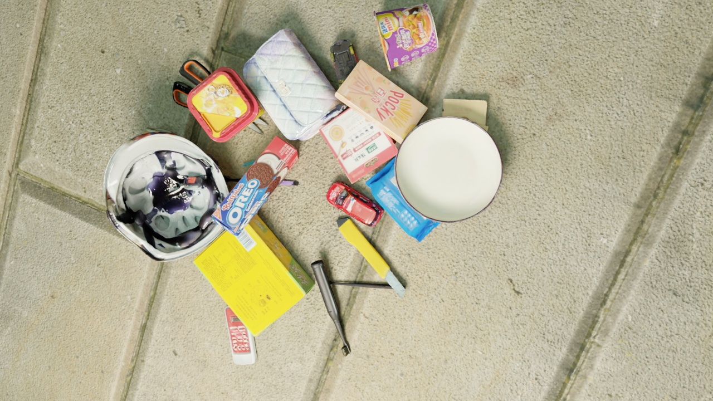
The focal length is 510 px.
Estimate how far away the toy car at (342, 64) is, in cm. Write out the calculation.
Edge pixels: (337, 40), (347, 77)
True size parallel to the image plane ~ 7.4 cm
Size in the image = sqrt((347 - 337)**2 + (77 - 40)**2) = 38 px
Depth = focal length * true size / size in the image = 510 * 7.4 / 38 = 99.3 cm
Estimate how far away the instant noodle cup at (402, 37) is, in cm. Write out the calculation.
Edge pixels: (376, 12), (391, 70)
True size parallel to the image plane ~ 10.9 cm
Size in the image = sqrt((391 - 376)**2 + (70 - 12)**2) = 60 px
Depth = focal length * true size / size in the image = 510 * 10.9 / 60 = 92.7 cm
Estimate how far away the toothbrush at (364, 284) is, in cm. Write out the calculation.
Edge pixels: (329, 282), (391, 286)
True size parallel to the image plane ~ 12.7 cm
Size in the image = sqrt((391 - 329)**2 + (286 - 282)**2) = 62 px
Depth = focal length * true size / size in the image = 510 * 12.7 / 62 = 104.5 cm
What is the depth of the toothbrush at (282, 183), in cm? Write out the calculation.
Edge pixels: (225, 179), (298, 183)
True size parallel to the image plane ~ 15.7 cm
Size in the image = sqrt((298 - 225)**2 + (183 - 179)**2) = 73 px
Depth = focal length * true size / size in the image = 510 * 15.7 / 73 = 109.7 cm
